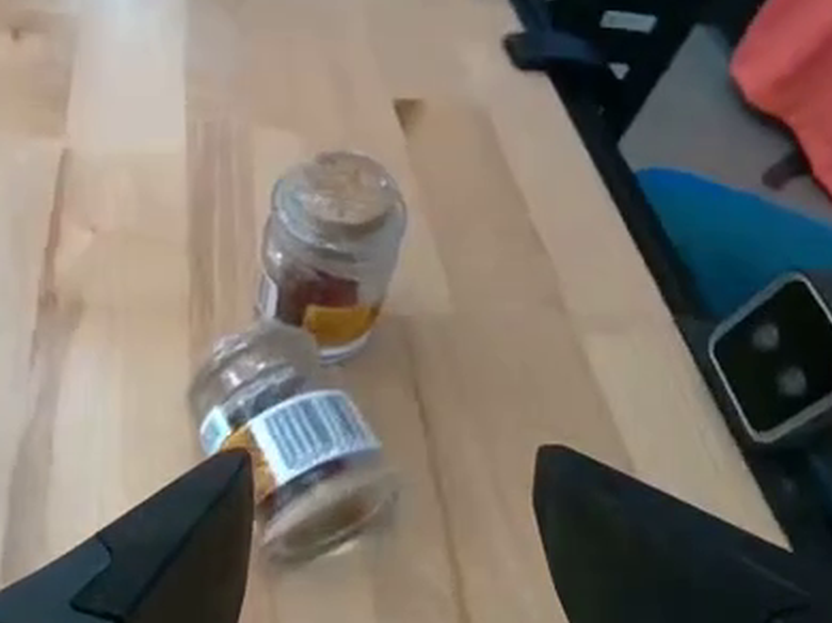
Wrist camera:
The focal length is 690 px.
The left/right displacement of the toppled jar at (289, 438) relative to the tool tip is 0.018 m left.
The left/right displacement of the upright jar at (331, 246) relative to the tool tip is 0.008 m left.
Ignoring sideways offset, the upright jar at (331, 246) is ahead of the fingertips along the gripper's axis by 0.094 m.
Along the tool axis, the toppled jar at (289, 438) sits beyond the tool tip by 0.051 m.
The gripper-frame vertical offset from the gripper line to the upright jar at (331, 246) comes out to 0.021 m up.
